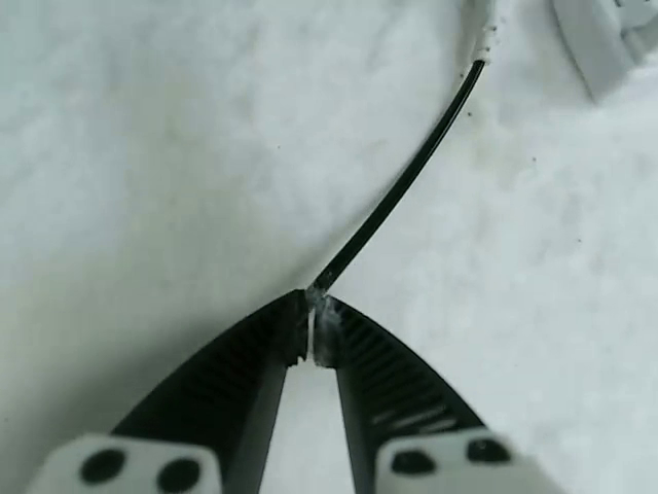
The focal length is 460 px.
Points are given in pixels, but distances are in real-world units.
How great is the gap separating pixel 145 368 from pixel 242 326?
4.3cm

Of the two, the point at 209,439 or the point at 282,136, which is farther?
the point at 282,136

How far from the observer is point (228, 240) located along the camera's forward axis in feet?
0.493

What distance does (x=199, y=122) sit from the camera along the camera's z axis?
15.9cm

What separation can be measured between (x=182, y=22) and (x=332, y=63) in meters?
0.056

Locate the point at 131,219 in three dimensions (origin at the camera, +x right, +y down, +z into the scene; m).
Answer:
(-0.066, -0.009, 0.149)

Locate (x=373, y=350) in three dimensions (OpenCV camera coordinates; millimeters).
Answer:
(8, 25, 111)

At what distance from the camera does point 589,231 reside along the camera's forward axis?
163 mm

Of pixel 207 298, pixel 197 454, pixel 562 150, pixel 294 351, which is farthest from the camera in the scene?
pixel 562 150

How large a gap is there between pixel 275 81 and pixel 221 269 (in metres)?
0.070

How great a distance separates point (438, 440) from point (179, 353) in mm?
89

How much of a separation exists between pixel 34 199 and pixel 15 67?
1.94 inches

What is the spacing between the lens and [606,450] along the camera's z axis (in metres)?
0.146

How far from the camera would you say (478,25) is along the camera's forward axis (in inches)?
7.08

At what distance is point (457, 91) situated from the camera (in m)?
0.172

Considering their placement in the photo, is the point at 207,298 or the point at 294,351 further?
the point at 207,298

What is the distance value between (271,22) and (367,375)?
13.4 centimetres

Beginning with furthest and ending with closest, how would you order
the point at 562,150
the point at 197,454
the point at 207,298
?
the point at 562,150 > the point at 207,298 > the point at 197,454

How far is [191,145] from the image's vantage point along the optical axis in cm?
15.7

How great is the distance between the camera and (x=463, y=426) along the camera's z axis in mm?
86

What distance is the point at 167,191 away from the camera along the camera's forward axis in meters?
0.152

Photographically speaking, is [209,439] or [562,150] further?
[562,150]

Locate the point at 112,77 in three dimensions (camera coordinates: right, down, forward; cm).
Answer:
(-7.8, -5.8, 16.0)
